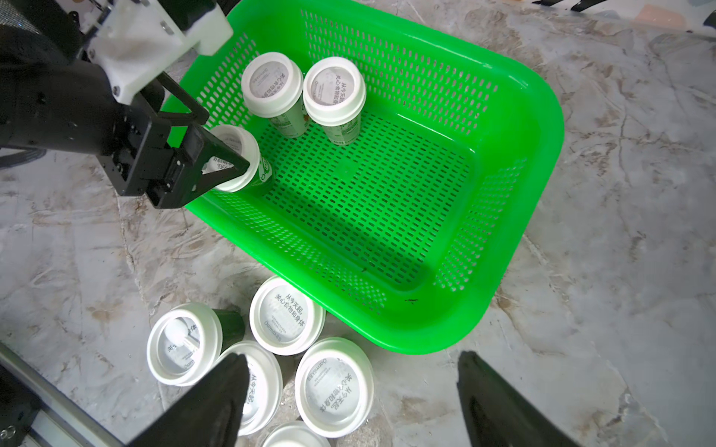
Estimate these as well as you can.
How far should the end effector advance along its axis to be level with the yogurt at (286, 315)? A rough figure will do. 12 centimetres
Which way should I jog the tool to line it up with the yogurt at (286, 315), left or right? Left
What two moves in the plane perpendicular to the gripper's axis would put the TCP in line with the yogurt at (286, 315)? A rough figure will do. Left by 7 centimetres; down by 10 centimetres
